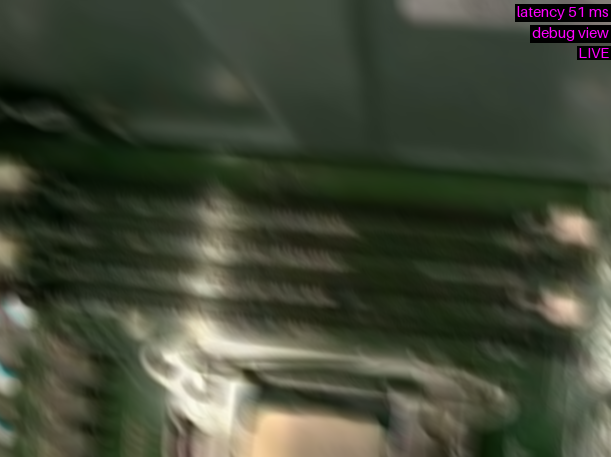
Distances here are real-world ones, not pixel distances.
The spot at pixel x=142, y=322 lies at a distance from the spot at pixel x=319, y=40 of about 12 cm.
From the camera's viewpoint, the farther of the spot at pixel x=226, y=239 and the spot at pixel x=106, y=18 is the spot at pixel x=226, y=239.
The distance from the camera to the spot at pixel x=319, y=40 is 9 cm.
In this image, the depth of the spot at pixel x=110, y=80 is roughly 14 cm.
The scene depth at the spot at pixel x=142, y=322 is 19 cm.
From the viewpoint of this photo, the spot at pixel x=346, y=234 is 18 cm away.
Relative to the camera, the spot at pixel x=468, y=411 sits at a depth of 17 cm.
